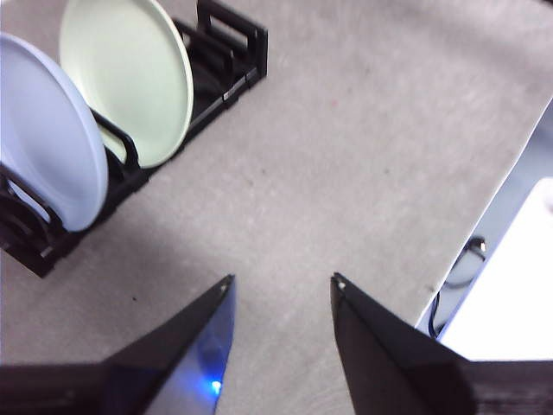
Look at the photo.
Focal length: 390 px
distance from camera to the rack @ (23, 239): 0.412 meters
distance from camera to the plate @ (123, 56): 0.450 meters
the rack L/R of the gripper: left
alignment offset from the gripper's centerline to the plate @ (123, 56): 0.181 meters to the left, 0.076 meters up
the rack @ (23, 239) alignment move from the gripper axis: 0.271 meters to the left, 0.104 meters down
